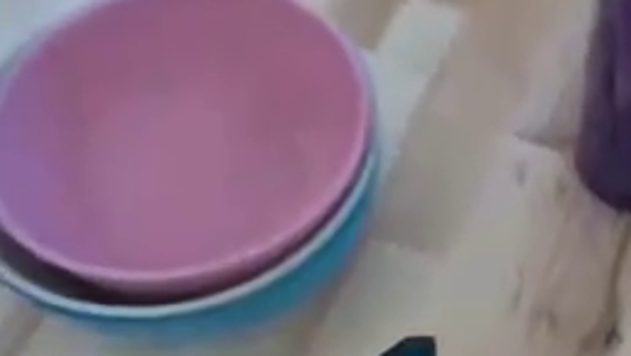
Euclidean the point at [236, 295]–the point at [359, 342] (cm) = 8
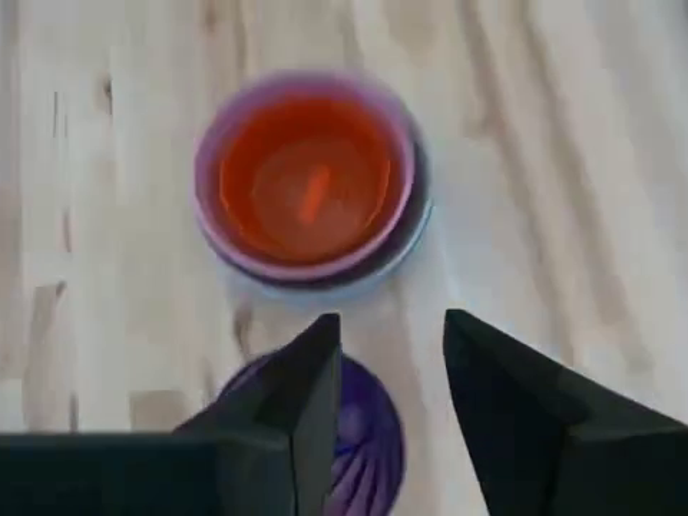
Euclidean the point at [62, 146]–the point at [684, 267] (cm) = 54
